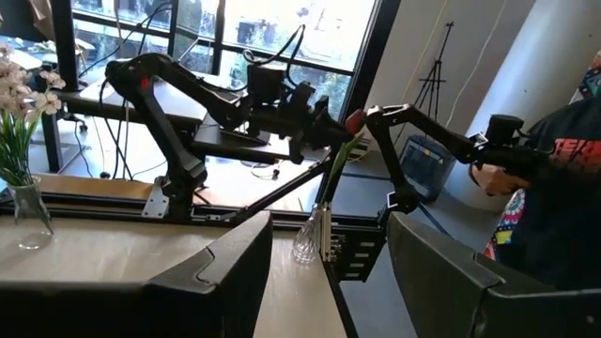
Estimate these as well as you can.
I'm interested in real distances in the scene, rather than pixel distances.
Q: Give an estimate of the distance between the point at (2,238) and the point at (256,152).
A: Close to 0.68 m.
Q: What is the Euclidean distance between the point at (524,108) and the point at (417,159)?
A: 1.03 m or so.
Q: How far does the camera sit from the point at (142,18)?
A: Maybe 2.77 m.
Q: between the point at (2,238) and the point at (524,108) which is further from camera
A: The point at (524,108) is farther.
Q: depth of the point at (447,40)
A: Around 3.34 m.
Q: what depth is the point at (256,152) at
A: Around 1.08 m.
